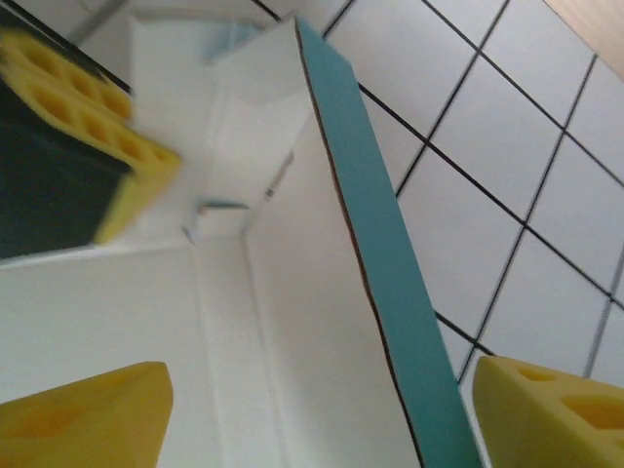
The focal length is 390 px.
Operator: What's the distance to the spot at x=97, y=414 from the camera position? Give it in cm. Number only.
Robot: 6.6
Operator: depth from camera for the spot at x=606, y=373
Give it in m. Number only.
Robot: 0.291
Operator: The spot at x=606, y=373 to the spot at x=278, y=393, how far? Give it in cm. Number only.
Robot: 25.8
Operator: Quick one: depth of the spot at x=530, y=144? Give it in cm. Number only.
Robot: 30.4
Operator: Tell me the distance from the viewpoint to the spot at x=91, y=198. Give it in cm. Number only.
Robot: 11.2
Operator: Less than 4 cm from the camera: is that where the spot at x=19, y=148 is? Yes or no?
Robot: No
